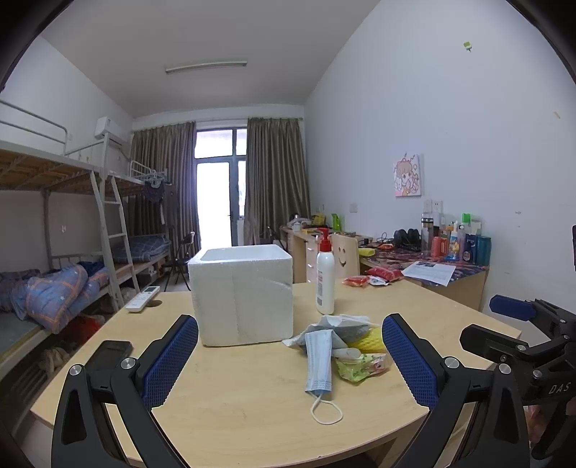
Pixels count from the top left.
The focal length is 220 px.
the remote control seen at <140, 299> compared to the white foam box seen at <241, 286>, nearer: white foam box
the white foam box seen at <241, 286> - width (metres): 0.173
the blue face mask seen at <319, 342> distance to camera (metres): 0.290
